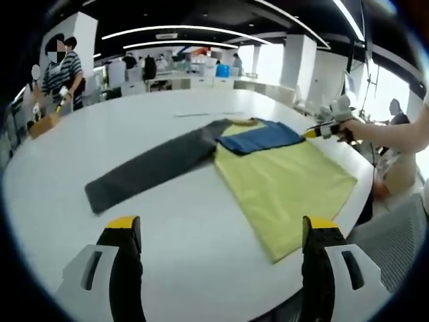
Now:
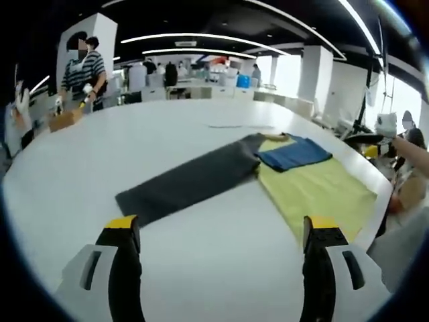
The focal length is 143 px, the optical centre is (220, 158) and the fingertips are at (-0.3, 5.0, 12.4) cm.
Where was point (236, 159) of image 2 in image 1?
[194, 145]
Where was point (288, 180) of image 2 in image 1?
[249, 164]
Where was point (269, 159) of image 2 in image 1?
[230, 144]
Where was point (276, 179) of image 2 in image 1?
[235, 163]
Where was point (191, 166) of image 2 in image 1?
[151, 154]
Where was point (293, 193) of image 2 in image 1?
[252, 177]
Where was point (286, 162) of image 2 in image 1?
[250, 145]
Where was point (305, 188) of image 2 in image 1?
[268, 172]
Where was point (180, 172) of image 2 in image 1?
[140, 160]
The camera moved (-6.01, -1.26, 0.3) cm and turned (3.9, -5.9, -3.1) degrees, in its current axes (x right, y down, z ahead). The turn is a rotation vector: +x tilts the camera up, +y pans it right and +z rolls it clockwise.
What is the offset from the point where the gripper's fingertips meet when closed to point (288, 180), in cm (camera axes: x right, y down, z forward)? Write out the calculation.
Match in image 1: (249, 164)
Lens distortion: too large to triangulate
Depth by eye ≈ 28.0 cm
Right of the camera ≈ 14.6 cm
Down from the camera ≈ 4.7 cm
Offset = (right, down, depth) − fingertips = (14.6, 4.7, 28.0) − (-0.3, 5.0, 12.4) = (14.9, -0.3, 15.6) cm
Between the fingers? no
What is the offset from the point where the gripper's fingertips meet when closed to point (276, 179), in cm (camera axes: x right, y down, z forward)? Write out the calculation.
Match in image 1: (235, 163)
Lens distortion: too large to triangulate
Depth by eye ≈ 28.1 cm
Right of the camera ≈ 11.7 cm
Down from the camera ≈ 4.3 cm
Offset = (right, down, depth) − fingertips = (11.7, 4.3, 28.1) − (-0.3, 5.0, 12.4) = (12.0, -0.7, 15.7) cm
Between the fingers? no
